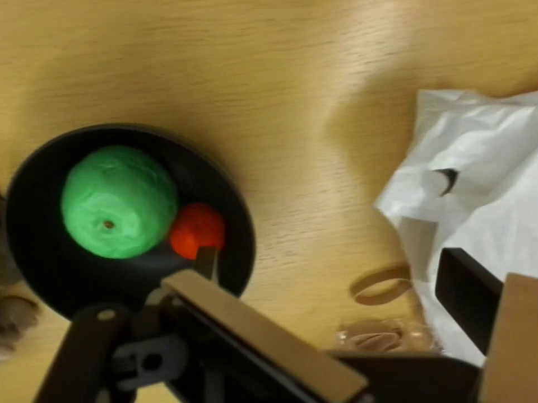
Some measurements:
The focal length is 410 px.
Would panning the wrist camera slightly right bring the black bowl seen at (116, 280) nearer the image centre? no
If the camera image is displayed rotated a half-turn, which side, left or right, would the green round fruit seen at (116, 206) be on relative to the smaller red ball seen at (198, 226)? right
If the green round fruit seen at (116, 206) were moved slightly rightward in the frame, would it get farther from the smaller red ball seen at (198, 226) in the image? no
